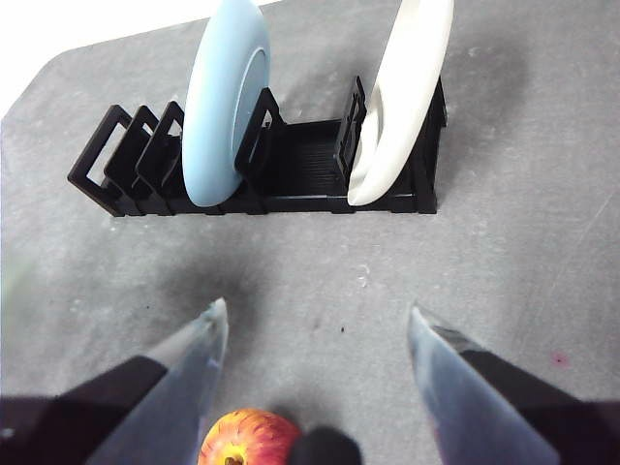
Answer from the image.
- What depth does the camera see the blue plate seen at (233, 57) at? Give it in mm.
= 347
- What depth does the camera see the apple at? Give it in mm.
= 284
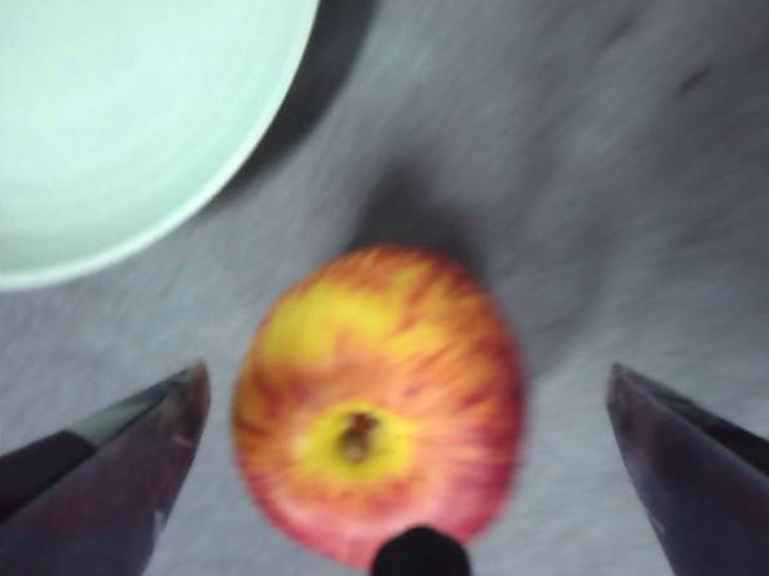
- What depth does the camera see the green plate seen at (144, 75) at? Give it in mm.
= 168
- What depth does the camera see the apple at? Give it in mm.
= 119
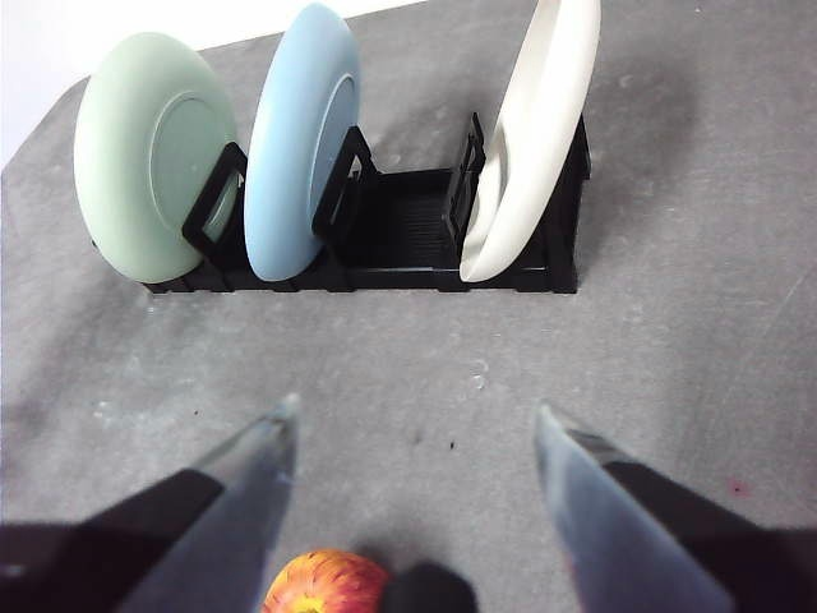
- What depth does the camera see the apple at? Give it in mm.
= 286
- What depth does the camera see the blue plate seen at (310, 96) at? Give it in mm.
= 348
